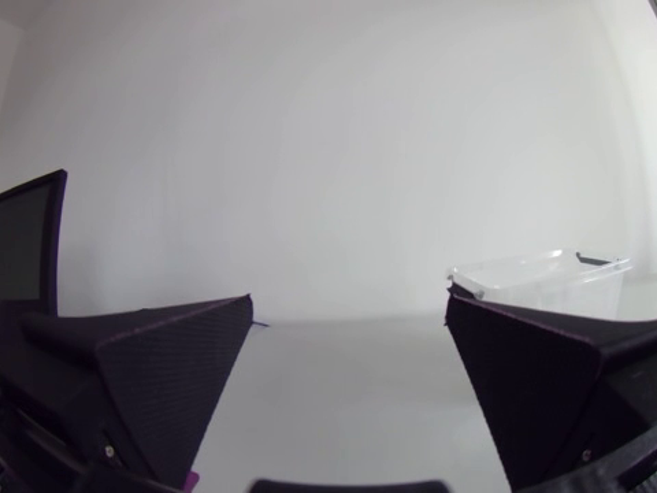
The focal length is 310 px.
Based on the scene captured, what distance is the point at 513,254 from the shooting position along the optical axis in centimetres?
73.9

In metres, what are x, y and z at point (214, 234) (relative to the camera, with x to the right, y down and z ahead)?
(-0.334, -0.030, 0.862)

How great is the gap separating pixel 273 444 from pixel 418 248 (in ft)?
1.934

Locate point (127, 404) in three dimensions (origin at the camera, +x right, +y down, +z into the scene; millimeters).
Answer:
(-40, 32, 46)

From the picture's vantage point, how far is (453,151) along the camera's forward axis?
736 millimetres

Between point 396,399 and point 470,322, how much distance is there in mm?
402

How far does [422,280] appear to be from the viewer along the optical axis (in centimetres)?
78.7

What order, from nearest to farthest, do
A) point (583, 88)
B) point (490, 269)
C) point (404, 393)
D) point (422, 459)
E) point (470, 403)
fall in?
point (422, 459), point (470, 403), point (404, 393), point (490, 269), point (583, 88)

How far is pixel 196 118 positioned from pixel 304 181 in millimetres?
409

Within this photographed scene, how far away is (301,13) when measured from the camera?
2.453 ft

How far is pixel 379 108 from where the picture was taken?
0.752 meters

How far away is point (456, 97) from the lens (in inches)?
28.18

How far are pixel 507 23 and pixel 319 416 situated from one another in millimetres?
1112

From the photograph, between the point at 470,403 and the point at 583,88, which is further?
the point at 583,88

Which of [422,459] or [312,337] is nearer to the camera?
[422,459]

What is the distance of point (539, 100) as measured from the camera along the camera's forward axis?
67.2 cm

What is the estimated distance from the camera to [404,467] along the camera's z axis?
0.911ft
